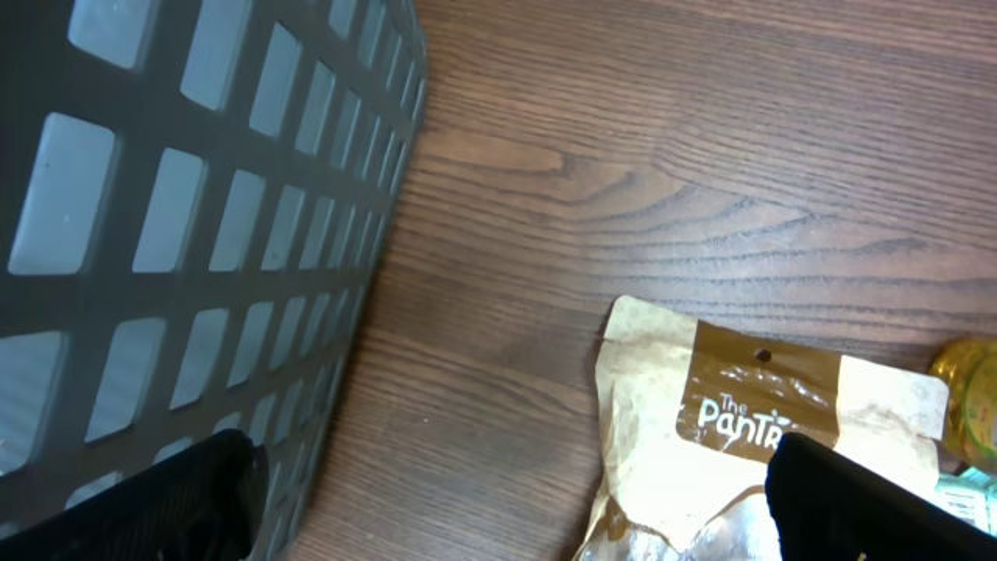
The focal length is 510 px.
### How much left-right adjustment before the fingers are lined up with the tan snack bag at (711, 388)?
right: 0.101 m

### how far forward must the claw go to be level with the tan snack bag
0.123 m

